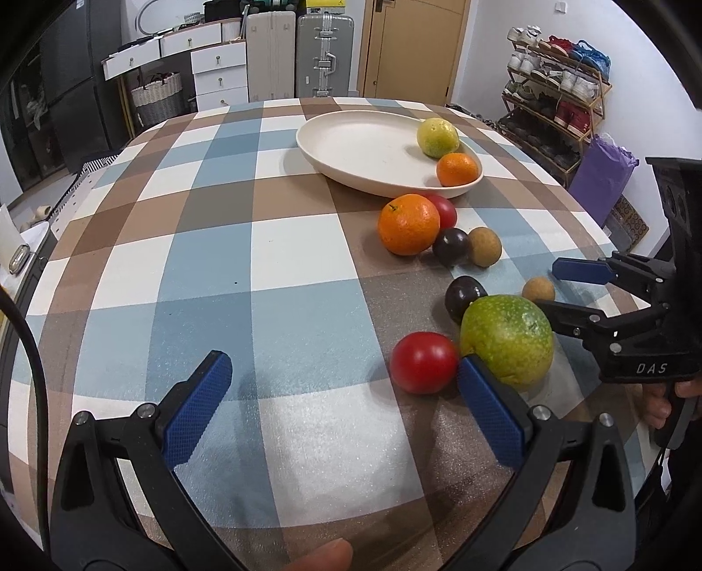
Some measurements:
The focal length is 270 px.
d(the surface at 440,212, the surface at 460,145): 16.2 centimeters
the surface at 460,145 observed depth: 27.8 centimeters
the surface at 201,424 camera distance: 7.5 centimeters
